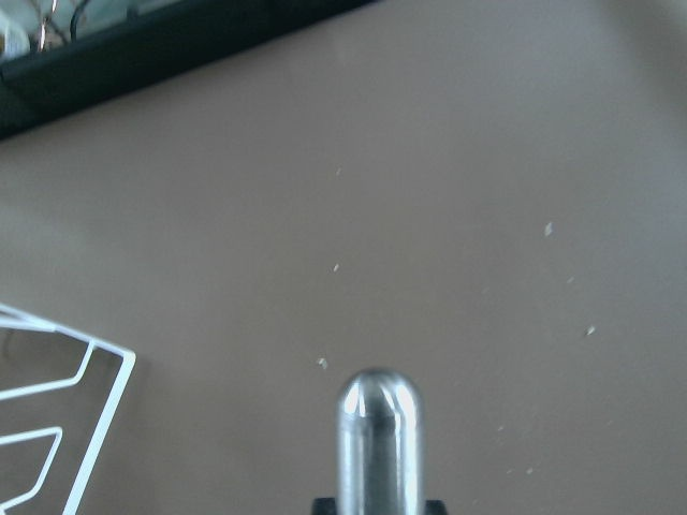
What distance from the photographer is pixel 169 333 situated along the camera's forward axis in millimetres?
343

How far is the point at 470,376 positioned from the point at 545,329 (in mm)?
59

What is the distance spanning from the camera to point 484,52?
369 millimetres

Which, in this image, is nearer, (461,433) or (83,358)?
(461,433)

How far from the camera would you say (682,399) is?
31.8cm

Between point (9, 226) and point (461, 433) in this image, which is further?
point (9, 226)

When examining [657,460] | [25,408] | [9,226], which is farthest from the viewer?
[9,226]

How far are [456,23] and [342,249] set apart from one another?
192 mm

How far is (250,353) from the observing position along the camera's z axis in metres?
0.338

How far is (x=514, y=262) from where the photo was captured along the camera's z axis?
34.0 centimetres

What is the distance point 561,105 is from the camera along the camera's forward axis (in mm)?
358

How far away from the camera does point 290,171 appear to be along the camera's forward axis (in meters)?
0.360

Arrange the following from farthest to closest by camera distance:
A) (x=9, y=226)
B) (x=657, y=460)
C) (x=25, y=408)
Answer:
(x=9, y=226) > (x=25, y=408) > (x=657, y=460)

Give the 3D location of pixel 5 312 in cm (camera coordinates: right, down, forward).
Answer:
(-23.8, 3.7, 35.0)

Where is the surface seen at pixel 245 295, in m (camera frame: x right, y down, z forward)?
(-0.068, 0.024, 0.345)

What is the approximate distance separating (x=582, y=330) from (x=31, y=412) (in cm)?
37.4

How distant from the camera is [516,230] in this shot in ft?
1.128

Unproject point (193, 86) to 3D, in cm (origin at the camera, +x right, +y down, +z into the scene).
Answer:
(-11.3, -13.1, 37.6)

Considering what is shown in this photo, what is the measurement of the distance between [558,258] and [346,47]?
217mm

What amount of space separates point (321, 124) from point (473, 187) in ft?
0.390

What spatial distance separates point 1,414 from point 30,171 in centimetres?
17.5

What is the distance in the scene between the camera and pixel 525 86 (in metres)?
0.362
